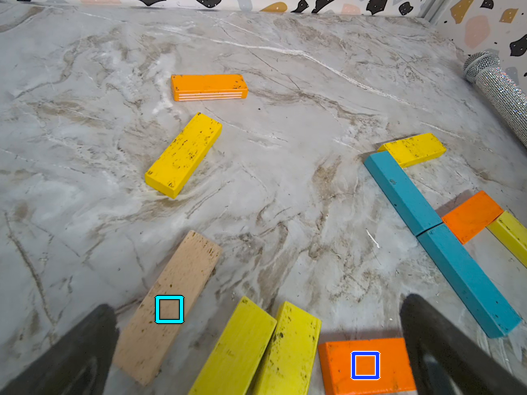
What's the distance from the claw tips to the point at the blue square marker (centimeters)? 14.5 cm
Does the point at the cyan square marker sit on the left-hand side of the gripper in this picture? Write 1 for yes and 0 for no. 1
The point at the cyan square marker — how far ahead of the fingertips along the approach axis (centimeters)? 5.7 cm
